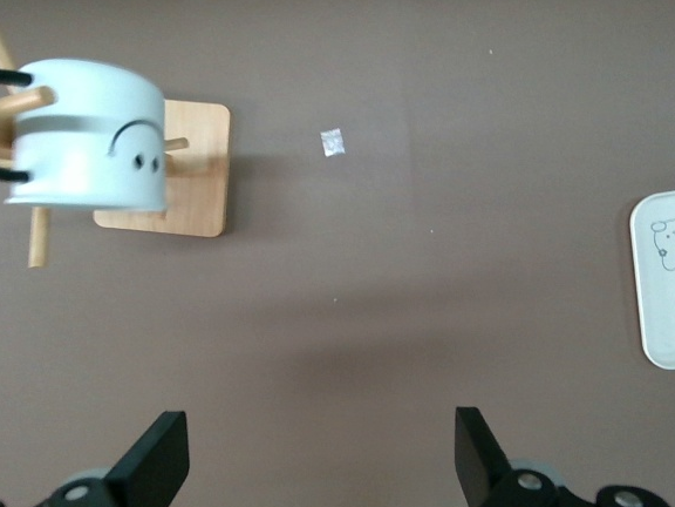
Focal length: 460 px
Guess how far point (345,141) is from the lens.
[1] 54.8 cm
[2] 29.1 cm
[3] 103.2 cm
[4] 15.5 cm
1
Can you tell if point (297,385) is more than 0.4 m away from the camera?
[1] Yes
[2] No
1
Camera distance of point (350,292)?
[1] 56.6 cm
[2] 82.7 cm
1
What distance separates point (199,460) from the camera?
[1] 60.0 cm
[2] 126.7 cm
1
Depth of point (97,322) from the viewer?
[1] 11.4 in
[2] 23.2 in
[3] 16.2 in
2
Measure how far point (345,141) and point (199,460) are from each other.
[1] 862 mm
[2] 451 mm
2
